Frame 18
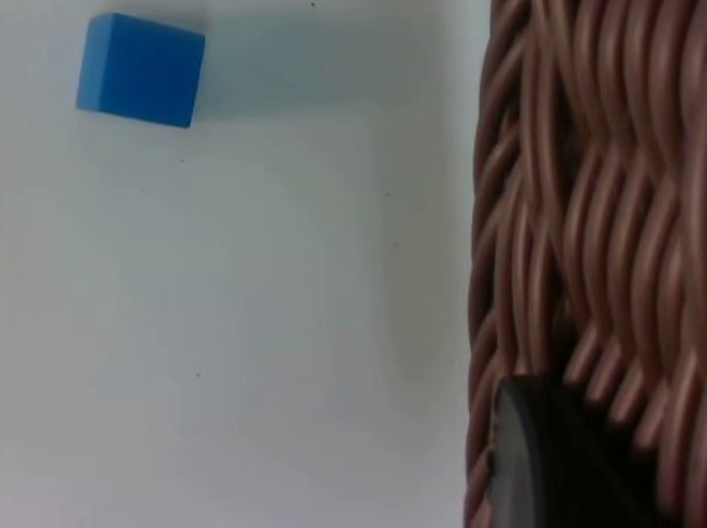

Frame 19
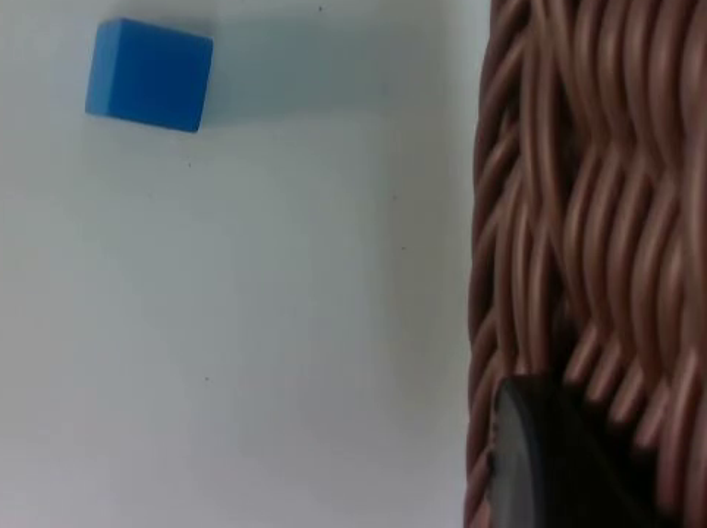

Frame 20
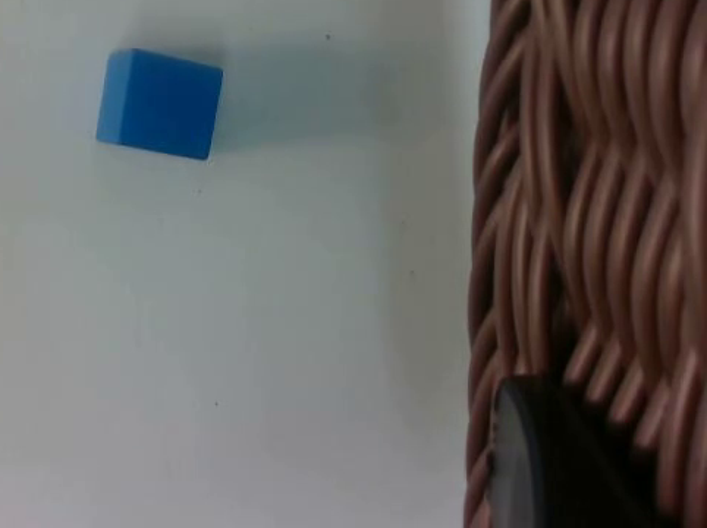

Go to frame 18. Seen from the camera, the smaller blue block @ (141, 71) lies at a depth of 262mm.
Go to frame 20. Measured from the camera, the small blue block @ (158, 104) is 267mm away.
